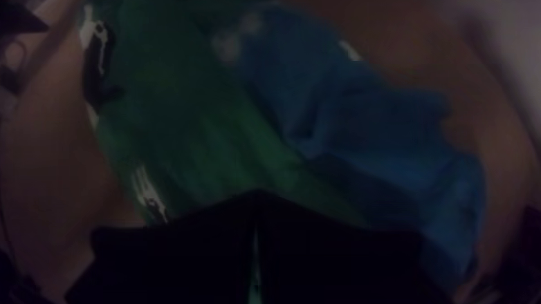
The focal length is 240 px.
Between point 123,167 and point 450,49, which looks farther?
point 450,49

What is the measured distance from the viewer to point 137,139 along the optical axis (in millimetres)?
175

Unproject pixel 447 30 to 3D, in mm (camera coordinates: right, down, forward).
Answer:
(269, -174, 245)

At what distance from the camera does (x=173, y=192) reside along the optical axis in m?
0.166

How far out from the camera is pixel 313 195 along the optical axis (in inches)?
6.62

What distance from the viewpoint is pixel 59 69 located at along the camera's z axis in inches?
9.31

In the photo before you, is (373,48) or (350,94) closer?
(350,94)

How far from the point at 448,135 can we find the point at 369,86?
0.117 metres

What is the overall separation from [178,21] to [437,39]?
33.8 cm

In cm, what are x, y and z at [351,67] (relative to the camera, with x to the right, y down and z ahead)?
(7.4, -7.5, 19.5)

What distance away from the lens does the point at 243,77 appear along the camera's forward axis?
8.11 inches

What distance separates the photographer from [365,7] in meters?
0.249

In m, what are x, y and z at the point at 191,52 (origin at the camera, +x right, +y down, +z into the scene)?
(-0.079, -0.101, 0.217)

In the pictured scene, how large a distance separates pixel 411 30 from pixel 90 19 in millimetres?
432

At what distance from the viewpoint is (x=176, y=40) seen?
0.720 feet

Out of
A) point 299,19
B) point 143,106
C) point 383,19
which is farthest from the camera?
point 383,19

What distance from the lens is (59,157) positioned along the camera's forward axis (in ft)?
0.667

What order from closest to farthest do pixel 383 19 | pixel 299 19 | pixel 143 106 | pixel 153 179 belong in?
1. pixel 153 179
2. pixel 143 106
3. pixel 299 19
4. pixel 383 19

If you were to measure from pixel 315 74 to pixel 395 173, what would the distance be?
0.340ft

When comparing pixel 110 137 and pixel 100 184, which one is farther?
pixel 100 184

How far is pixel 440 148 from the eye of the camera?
15.8 centimetres

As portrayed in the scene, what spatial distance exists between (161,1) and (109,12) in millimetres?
78

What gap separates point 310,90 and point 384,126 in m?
0.066
